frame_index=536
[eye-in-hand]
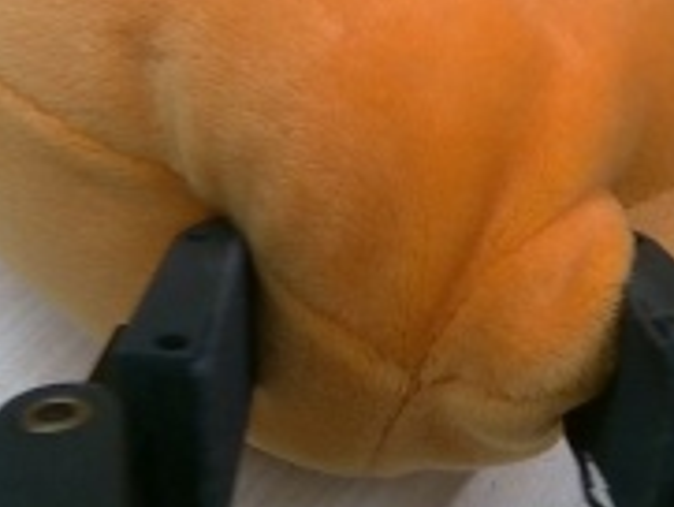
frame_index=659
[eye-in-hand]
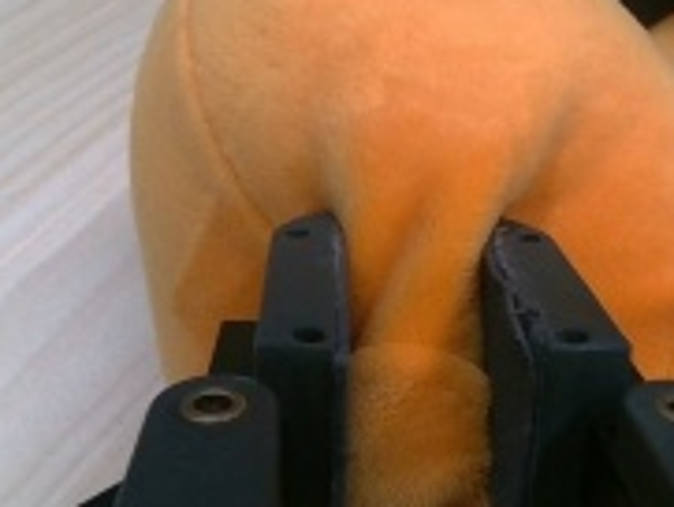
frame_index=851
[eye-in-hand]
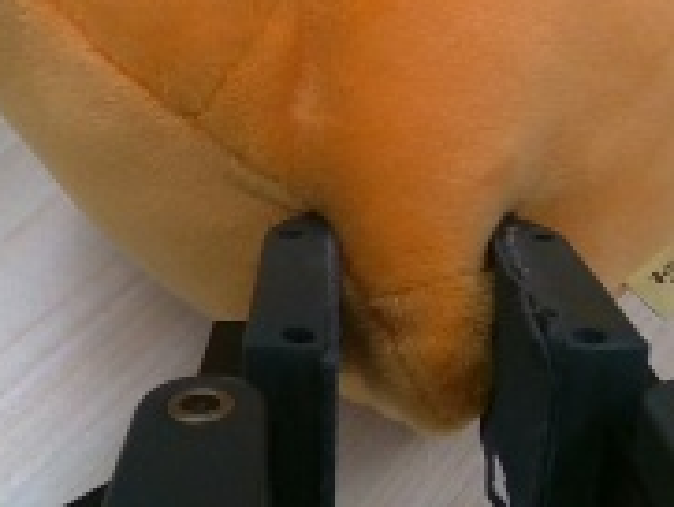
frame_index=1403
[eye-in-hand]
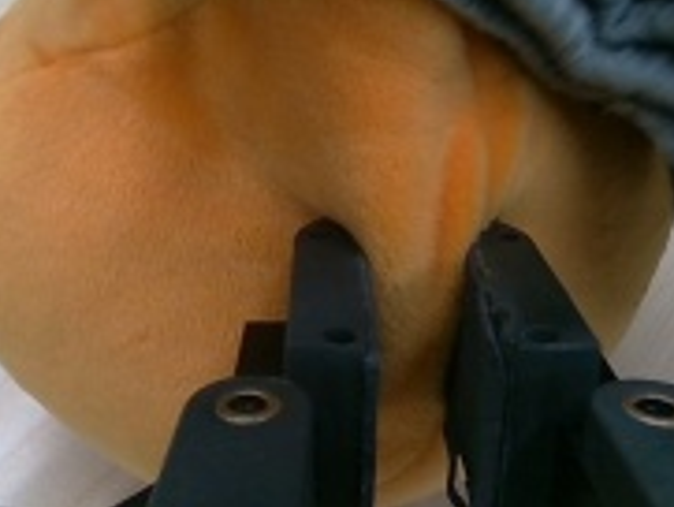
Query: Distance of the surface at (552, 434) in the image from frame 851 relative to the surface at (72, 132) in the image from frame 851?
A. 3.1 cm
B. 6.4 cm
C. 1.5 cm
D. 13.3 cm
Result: B
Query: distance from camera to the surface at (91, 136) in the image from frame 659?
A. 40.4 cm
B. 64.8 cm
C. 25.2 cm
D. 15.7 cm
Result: C
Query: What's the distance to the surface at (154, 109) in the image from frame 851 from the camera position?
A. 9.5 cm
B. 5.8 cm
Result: A
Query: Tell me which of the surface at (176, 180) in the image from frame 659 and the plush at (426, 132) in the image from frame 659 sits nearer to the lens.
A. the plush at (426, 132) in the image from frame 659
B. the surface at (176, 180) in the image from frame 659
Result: A
